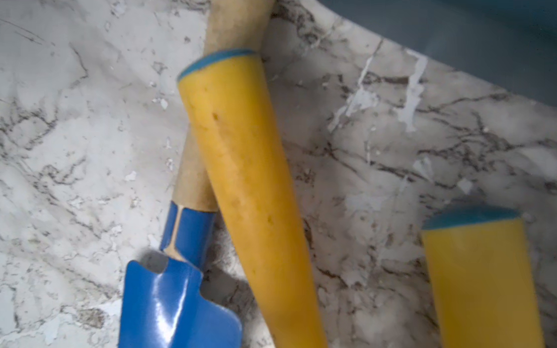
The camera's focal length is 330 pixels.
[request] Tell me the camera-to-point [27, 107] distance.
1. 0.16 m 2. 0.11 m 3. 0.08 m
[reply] 1
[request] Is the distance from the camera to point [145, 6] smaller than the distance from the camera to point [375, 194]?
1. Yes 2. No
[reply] 2
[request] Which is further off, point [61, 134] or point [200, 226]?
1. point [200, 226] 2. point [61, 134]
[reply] 2
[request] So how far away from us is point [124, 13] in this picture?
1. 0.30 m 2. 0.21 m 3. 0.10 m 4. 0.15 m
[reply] 4
